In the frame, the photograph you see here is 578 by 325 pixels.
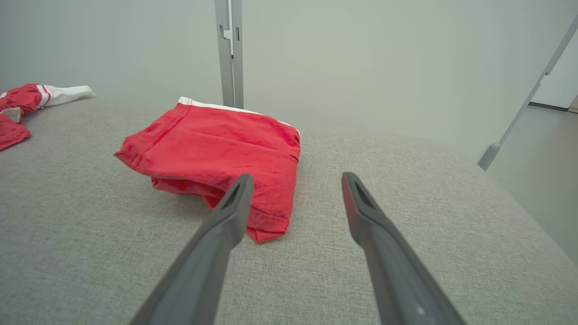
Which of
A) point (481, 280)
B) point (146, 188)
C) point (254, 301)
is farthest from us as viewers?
point (146, 188)

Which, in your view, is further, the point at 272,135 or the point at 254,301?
the point at 272,135

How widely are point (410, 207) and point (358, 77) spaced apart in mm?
559

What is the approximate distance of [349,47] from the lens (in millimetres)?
675

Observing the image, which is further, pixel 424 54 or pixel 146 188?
pixel 424 54

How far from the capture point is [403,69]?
2.271 ft

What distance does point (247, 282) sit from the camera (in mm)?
184

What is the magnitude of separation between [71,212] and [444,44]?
0.897 meters

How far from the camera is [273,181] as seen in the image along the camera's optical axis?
0.213 meters

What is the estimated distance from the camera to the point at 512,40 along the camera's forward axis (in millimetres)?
617

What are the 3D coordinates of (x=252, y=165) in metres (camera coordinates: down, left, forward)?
(0.004, 0.035, 0.221)

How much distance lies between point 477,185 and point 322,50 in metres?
0.547

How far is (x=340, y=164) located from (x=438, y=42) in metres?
0.596

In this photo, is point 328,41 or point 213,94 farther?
point 213,94

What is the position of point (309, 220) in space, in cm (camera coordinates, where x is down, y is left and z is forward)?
(6.3, -2.3, 23.9)

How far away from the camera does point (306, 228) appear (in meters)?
0.230

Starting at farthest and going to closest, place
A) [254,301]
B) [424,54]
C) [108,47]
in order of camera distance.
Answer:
[108,47] > [424,54] > [254,301]

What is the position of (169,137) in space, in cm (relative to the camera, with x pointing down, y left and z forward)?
(-2.2, 10.9, 20.5)

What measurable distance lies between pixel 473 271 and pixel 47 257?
39.2cm

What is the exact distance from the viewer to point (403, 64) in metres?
0.686

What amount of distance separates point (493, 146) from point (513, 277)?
80.9 cm

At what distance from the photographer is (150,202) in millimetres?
236

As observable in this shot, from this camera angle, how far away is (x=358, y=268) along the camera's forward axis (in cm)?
20.1
